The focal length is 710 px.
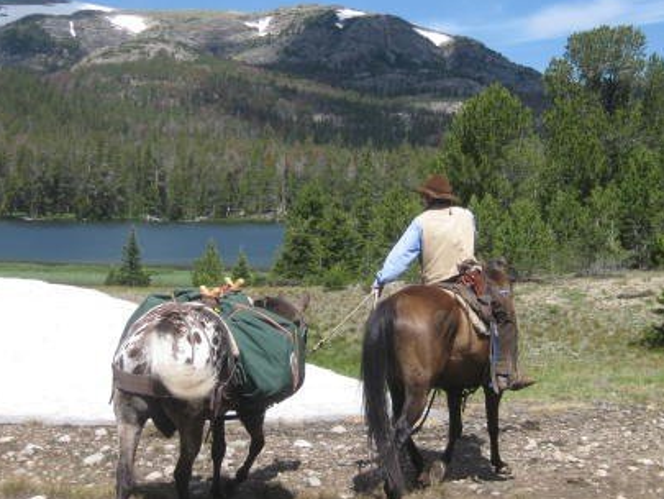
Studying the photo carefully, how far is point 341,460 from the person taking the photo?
8.39m

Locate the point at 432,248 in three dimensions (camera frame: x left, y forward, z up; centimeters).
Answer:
(-108, 765, 1)

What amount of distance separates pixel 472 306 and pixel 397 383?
111 centimetres

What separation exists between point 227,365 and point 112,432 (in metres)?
3.84

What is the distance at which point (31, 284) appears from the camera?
14.3m

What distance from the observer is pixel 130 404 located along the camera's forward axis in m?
5.63

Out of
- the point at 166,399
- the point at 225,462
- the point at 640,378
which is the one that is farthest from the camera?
the point at 640,378

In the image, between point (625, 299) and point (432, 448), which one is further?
point (625, 299)

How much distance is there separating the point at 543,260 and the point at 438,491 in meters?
24.5

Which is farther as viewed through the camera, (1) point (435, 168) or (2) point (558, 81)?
(2) point (558, 81)

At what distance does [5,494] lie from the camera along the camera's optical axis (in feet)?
22.7

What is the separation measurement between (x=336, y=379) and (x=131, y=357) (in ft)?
26.5

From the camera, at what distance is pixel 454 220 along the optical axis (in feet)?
24.9

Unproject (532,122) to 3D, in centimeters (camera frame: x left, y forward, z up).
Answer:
(-1064, 3712, 675)

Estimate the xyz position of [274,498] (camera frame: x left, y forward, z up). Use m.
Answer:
(0.55, 7.18, -2.40)

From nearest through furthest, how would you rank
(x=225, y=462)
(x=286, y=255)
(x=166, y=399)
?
(x=166, y=399) < (x=225, y=462) < (x=286, y=255)

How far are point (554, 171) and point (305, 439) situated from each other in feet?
104

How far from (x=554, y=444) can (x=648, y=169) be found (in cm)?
2879

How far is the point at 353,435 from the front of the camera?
31.4ft

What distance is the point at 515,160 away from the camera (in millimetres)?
35440

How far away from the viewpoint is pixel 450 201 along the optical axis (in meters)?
7.69

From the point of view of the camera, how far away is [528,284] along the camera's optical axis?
30.7m

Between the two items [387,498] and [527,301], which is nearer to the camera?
[387,498]
